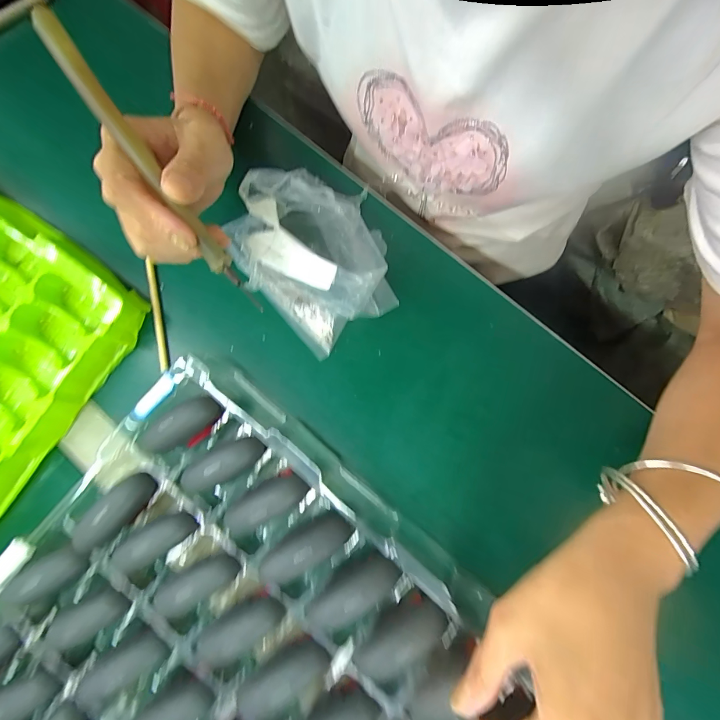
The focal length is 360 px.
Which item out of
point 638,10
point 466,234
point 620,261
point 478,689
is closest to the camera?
point 638,10

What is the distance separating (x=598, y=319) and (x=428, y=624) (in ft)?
2.617

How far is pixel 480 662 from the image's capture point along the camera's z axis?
7.99 inches

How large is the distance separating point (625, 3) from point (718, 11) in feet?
0.116

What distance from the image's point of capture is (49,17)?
17.5 cm

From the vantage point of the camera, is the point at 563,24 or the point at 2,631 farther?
the point at 2,631

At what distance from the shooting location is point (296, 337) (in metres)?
0.310

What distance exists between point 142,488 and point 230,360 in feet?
0.373

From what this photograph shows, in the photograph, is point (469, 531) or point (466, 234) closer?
point (469, 531)

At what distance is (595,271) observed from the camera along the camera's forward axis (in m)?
0.755

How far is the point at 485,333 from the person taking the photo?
11.94 inches

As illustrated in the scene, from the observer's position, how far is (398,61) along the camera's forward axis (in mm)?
230

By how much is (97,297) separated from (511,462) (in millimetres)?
378

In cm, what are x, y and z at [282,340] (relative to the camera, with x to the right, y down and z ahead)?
(-6.6, -1.7, 31.2)

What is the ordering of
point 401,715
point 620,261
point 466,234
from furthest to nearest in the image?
1. point 620,261
2. point 466,234
3. point 401,715

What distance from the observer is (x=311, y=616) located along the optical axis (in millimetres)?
246

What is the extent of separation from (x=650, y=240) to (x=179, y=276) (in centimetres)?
68.3

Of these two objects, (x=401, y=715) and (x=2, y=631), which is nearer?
(x=401, y=715)

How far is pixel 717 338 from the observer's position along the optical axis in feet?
0.857

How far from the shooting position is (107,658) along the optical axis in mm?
259

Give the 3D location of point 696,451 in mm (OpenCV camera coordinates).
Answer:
(199, 54, 210)

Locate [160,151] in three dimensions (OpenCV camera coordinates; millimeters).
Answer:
(-118, -124, 218)

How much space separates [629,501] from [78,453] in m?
0.418
